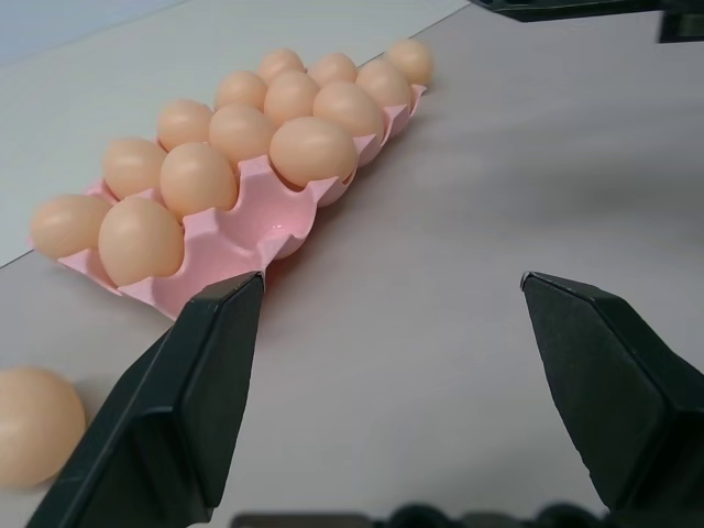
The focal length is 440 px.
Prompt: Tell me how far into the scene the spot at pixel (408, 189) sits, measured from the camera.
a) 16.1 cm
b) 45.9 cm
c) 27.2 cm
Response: c)

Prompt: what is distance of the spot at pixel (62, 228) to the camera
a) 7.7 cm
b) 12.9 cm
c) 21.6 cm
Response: c)

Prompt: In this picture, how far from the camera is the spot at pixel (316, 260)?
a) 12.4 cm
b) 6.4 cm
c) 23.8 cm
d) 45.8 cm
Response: c)

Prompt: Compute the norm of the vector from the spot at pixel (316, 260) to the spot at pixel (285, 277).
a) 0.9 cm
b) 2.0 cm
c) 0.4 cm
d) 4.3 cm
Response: b)

